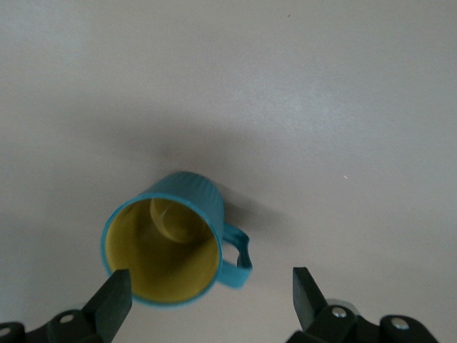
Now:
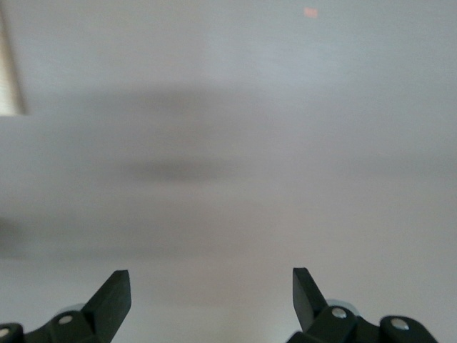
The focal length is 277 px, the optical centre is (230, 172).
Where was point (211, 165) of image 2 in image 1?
[79, 97]
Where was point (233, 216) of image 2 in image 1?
[91, 192]
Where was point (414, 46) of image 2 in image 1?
[433, 19]
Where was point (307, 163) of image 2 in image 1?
[226, 147]
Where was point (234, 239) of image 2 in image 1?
[82, 230]
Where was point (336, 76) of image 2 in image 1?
[306, 25]
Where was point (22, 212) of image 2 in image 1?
out of view
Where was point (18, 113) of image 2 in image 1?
out of view
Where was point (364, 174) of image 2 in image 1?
[307, 195]
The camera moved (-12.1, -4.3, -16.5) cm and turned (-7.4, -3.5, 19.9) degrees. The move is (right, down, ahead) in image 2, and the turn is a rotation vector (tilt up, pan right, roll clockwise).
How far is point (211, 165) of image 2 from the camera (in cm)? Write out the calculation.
Same point in image 1: (79, 97)
Lens distortion: small
Corrected for the turn = (79, 97) rotated by (7.4, 3.5, -19.9) degrees = (73, 115)
Parallax in x = 73 - 211 = -138 px
Pixels from centre = 73 - 230 = -157 px
Depth = (focal length * move right - pixels from centre * move ahead) / parallax = (277 * (-12.1) - (-157) * (-16.5)) / (-138) = (-3351.7 - 2590.5) / (-138) = -5942.2 / (-138) = 43.1 cm
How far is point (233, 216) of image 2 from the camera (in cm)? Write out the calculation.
Same point in image 1: (91, 192)
Lens distortion: small
Corrected for the turn = (91, 192) rotated by (7.4, 3.5, -19.9) degrees = (121, 198)
Parallax in x = 121 - 233 = -112 px
Pixels from centre = 121 - 230 = -109 px
Depth = (focal length * move right - pixels from centre * move ahead) / parallax = (277 * (-12.1) - (-109) * (-16.5)) / (-112) = (-3351.7 - 1798.5) / (-112) = -5150.2 / (-112) = 46.0 cm
